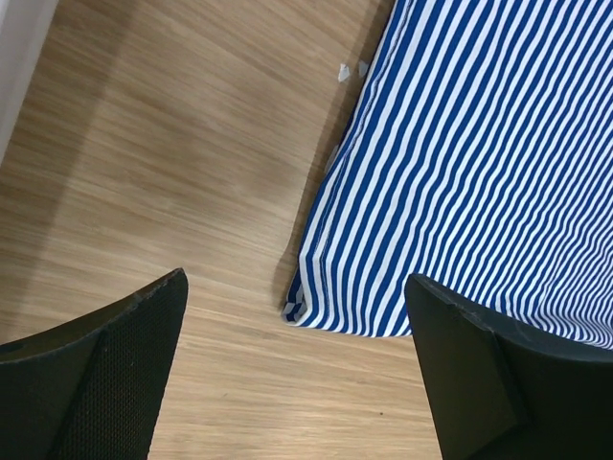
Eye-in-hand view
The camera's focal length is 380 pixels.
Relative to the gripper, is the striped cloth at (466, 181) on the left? No.
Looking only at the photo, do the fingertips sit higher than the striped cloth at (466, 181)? No.
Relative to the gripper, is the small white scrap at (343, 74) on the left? No.
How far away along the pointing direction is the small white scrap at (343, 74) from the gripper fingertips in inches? ~3.6 in.
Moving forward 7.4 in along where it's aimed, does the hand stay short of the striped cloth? No.
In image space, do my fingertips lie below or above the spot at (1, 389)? Above.
